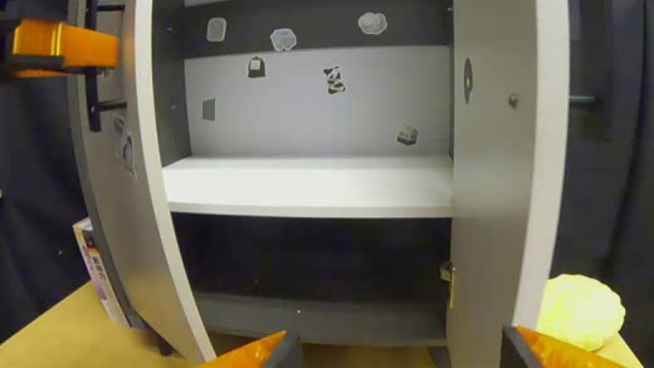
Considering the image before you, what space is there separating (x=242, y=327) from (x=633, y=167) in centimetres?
101.1

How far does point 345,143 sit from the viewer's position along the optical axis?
70.2 centimetres

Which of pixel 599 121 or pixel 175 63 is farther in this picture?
pixel 175 63

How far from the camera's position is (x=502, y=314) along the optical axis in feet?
0.663

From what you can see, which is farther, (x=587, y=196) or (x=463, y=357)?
(x=587, y=196)

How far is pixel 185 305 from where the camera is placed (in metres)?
0.305

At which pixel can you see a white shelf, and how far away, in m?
(311, 185), 0.527 m

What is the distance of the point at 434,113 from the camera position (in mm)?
654

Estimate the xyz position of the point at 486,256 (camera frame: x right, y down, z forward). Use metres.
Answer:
(0.106, 0.058, 0.253)

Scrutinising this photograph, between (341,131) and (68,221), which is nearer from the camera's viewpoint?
(341,131)

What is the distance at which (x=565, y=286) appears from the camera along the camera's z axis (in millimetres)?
569

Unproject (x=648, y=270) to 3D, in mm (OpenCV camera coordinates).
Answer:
(847, 291, 806)

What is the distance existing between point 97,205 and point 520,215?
46.0 cm

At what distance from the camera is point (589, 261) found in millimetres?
912

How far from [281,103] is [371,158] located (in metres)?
0.198

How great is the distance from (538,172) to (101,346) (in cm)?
80.5

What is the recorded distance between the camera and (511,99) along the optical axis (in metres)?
0.178

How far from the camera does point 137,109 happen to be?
0.818ft
